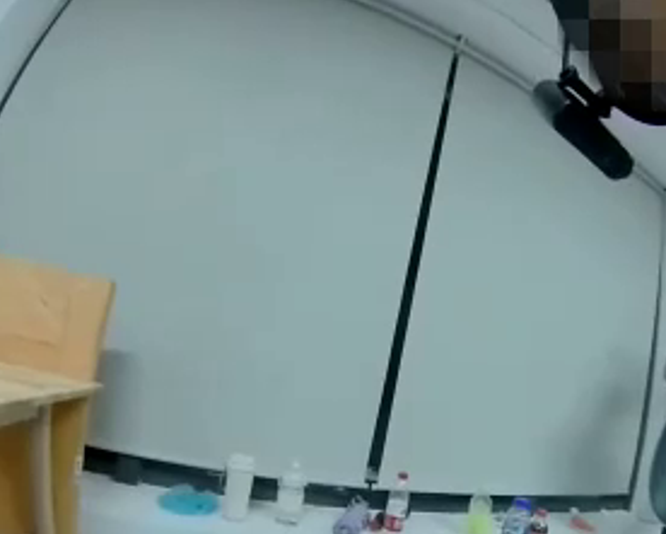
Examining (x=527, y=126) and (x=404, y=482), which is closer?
(x=404, y=482)

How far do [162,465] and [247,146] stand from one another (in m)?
1.091

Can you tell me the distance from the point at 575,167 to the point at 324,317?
5.037ft

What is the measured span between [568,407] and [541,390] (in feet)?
0.673

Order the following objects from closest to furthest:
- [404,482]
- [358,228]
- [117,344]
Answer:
[404,482] → [117,344] → [358,228]

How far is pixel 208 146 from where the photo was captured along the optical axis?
1304mm

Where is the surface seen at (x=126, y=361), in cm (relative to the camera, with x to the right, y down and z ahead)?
(-65.5, 26.1, 109.3)

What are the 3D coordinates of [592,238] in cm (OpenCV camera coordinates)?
(131.0, -21.8, 162.1)

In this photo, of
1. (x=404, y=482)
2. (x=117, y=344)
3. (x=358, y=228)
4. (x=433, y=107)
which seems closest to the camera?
(x=404, y=482)

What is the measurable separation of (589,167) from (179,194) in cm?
194.7

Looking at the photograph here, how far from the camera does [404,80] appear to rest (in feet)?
5.044

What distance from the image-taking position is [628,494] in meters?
1.357

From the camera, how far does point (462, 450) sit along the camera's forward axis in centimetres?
122.5

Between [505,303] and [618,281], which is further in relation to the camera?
[618,281]

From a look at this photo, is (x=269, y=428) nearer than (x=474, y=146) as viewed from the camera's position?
Yes

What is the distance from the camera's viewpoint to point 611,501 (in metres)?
1.333

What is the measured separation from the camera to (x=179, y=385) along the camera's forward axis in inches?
43.50

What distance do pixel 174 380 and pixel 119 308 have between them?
0.941ft

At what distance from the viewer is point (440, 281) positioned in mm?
1364

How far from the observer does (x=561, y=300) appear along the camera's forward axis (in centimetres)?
148.3

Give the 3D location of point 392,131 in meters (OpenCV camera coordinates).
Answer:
(0.218, -0.543, 1.464)

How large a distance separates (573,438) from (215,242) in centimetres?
174.5

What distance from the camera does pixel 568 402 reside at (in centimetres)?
138.1
